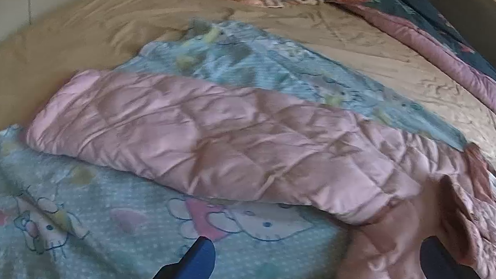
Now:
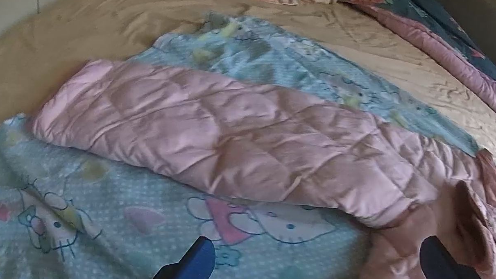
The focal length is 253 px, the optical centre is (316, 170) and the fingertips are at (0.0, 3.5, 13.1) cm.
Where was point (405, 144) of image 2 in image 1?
[386, 140]
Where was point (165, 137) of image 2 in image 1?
[146, 143]
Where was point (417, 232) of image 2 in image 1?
[397, 228]
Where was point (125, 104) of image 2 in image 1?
[110, 112]
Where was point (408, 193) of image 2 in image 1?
[386, 189]
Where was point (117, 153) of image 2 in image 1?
[103, 159]
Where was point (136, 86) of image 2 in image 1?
[120, 94]
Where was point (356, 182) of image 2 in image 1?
[330, 179]
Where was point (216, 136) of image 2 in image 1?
[194, 139]
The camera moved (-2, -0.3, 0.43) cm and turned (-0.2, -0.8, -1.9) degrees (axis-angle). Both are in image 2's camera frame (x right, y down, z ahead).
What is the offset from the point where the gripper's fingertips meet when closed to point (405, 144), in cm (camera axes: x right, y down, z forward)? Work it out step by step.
Same point in image 1: (386, 140)
Lens distortion: too large to triangulate
Estimated depth: about 33.1 cm
Right of the camera: about 12.2 cm
Down from the camera: about -3.6 cm
Offset = (right, down, depth) - fingertips = (12.2, -3.6, 33.1) - (0.0, 3.5, 13.1) = (12.2, -7.1, 20.0) cm
Between the fingers? no
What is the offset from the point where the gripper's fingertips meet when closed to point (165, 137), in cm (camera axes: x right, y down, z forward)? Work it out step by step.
Same point in image 1: (146, 143)
Lens distortion: too large to triangulate
Estimated depth: about 18.3 cm
Right of the camera: about -12.6 cm
Down from the camera: about -2.7 cm
Offset = (right, down, depth) - fingertips = (-12.6, -2.7, 18.3) - (0.0, 3.5, 13.1) = (-12.6, -6.2, 5.2) cm
Between the fingers? no
